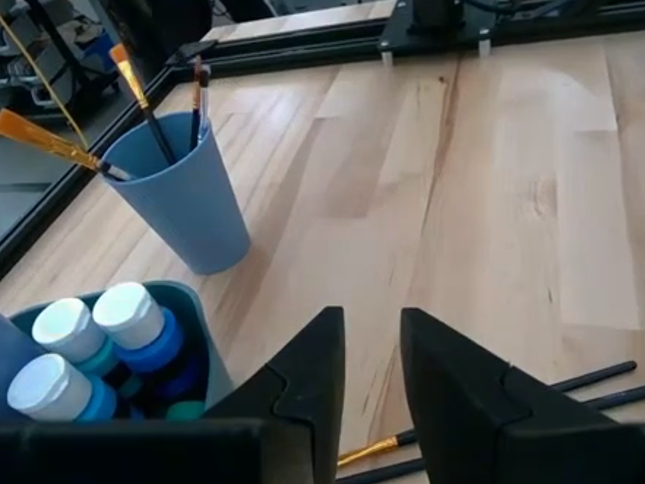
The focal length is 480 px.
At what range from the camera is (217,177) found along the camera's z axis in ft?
1.09

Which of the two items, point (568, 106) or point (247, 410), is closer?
point (247, 410)

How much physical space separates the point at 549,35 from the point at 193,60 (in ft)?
1.51

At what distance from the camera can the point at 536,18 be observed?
0.49 meters

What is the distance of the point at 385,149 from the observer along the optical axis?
0.43m

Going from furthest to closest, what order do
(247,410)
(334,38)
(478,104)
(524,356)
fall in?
(334,38)
(478,104)
(524,356)
(247,410)

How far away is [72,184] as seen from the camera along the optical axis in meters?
0.53

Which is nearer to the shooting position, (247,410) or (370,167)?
(247,410)

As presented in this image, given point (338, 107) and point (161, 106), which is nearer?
point (338, 107)

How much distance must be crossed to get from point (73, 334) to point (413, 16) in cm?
48.4

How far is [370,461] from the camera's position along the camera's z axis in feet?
0.80

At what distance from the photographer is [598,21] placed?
46.6 cm

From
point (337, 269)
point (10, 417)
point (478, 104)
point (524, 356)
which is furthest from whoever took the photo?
point (478, 104)

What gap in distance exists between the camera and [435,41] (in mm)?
514

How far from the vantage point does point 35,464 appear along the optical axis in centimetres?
3.5

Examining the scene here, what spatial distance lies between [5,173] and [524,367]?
10.311ft

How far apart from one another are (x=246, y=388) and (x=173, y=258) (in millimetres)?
359

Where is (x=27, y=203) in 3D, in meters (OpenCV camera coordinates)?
(-1.482, -0.190, 2.388)

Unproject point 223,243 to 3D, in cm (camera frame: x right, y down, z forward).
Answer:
(-7.6, 0.1, 36.2)

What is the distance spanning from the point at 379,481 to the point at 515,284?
0.480 feet

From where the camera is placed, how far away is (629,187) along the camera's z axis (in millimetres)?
327

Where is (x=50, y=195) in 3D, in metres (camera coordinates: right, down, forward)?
(-0.291, -0.050, 0.510)

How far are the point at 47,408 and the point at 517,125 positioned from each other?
39.4cm
